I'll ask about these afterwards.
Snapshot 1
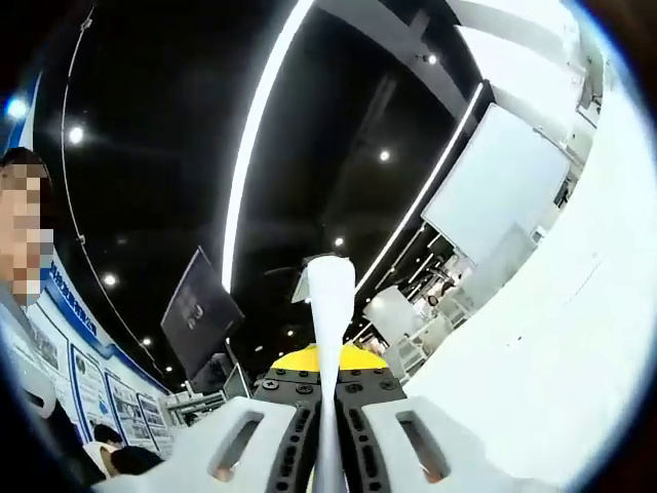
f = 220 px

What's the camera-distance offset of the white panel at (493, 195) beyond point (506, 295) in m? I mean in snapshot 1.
0.33 m

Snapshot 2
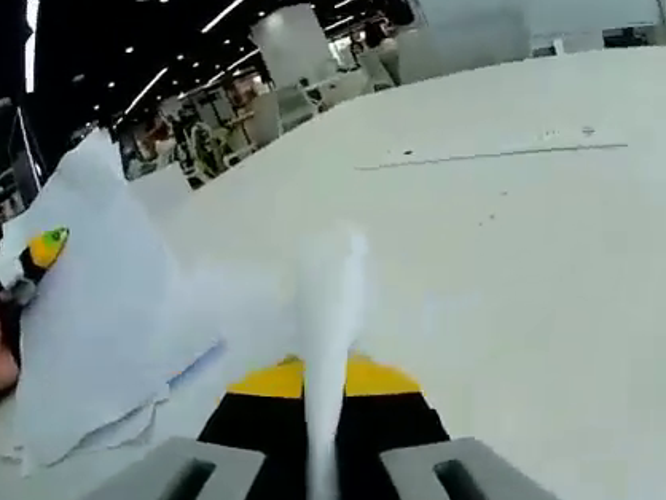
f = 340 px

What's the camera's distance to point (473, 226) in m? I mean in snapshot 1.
0.98 m

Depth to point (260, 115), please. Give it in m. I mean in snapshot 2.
2.26 m

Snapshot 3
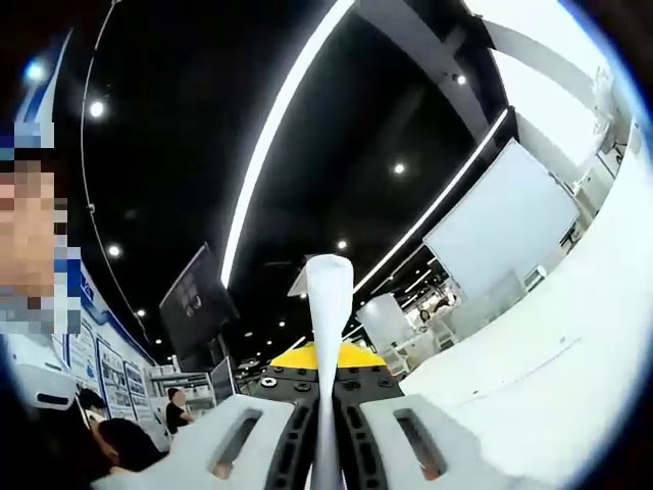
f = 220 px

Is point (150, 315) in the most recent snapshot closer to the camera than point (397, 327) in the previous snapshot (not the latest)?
No

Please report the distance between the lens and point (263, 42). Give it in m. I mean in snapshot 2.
4.99 m

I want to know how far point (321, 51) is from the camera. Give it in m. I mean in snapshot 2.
5.42 m

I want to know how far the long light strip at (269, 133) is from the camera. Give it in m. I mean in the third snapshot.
1.49 m

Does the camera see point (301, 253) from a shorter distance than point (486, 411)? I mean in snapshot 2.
No

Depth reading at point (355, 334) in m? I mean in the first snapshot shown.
5.75 m

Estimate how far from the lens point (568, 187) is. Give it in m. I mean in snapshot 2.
0.19 m

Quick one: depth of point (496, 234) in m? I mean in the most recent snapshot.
0.89 m

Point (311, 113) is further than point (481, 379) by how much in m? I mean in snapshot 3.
1.64 m

